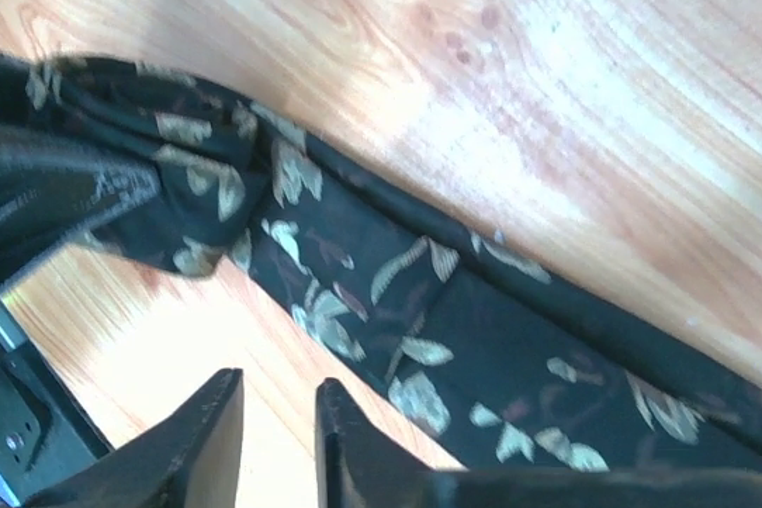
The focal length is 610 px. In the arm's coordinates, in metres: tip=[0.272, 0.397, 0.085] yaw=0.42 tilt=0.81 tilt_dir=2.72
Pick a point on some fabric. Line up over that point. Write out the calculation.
Fabric: at (544, 382)
Spot straight below the gripper: (384, 325)
Gap right in the picture ≈ 0.051 m
Gap up in the picture ≈ -0.006 m
Picture right, in the arm's axes = (cos(yaw), sin(yaw)) = (cos(0.42), sin(0.42)) = (0.913, 0.408)
Picture up, in the arm's axes = (-sin(yaw), cos(yaw)) = (-0.408, 0.913)
Move = gap right × picture right + gap up × picture up = 0.051 × (0.913, 0.408) + (-0.006) × (-0.408, 0.913) = (0.049, 0.015) m
Target = tip + move = (0.272, 0.397) + (0.049, 0.015) = (0.321, 0.412) m
Distance to move = √(0.049² + 0.015²) = 0.051 m
Lined up before the move (within 0.02 m)? 0.051 ≥ 0.02, so no
